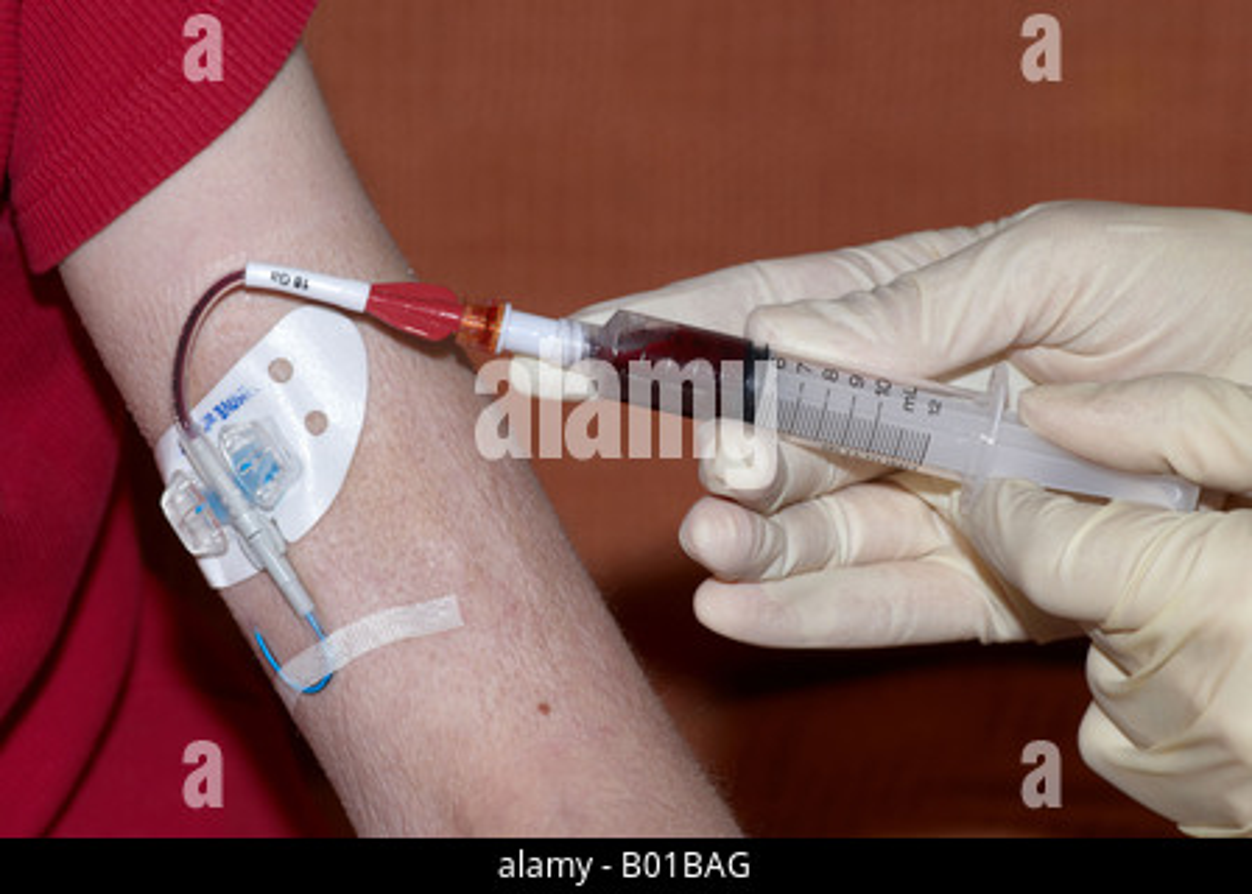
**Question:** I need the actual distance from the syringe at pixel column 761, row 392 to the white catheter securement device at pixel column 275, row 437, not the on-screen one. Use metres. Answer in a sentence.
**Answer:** From the syringe at pixel column 761, row 392 to the white catheter securement device at pixel column 275, row 437 it is 0.096m.

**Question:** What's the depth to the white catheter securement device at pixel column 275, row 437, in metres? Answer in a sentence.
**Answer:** The distance between the lens and the white catheter securement device at pixel column 275, row 437 is 0.342m.

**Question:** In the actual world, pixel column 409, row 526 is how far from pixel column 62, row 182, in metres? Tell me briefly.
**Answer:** Pixel column 409, row 526 and pixel column 62, row 182 are 0.086m apart.

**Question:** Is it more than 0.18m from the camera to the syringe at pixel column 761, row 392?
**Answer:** Yes.

